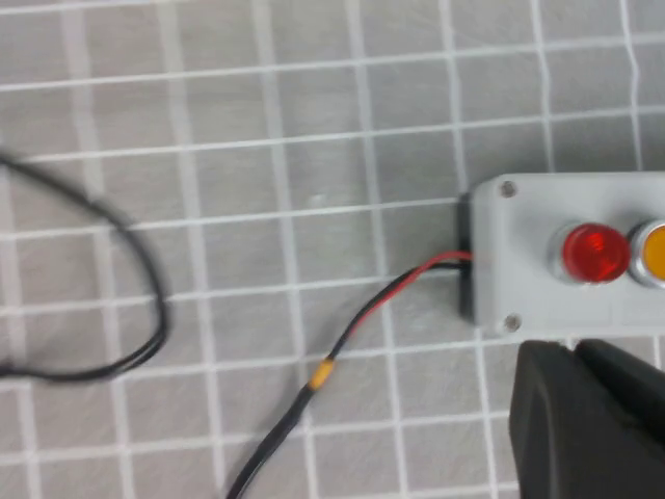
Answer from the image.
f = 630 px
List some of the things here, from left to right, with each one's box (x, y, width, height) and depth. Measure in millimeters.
1. black cable: [0, 151, 171, 232]; 334 mm
2. black cable: [227, 262, 242, 237]; 330 mm

